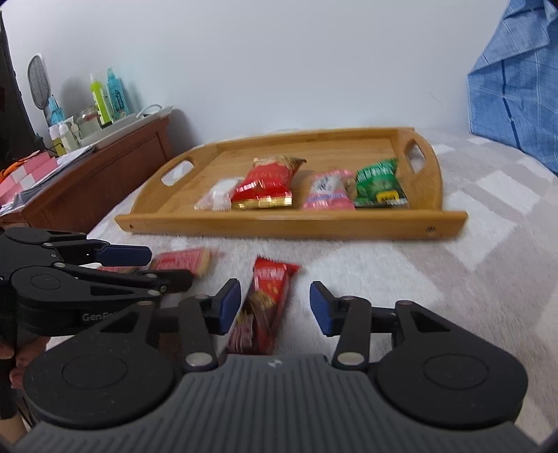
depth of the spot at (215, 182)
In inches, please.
13.9 inches.

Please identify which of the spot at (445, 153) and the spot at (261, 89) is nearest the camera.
The spot at (445, 153).

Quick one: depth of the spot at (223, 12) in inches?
19.5 inches.

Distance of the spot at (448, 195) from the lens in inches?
9.2 inches.

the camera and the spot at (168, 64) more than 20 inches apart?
Yep.

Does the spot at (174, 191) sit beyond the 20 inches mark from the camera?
Nope.

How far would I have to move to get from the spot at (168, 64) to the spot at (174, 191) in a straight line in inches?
20.5 inches.

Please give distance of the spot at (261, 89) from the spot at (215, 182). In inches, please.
15.1 inches.

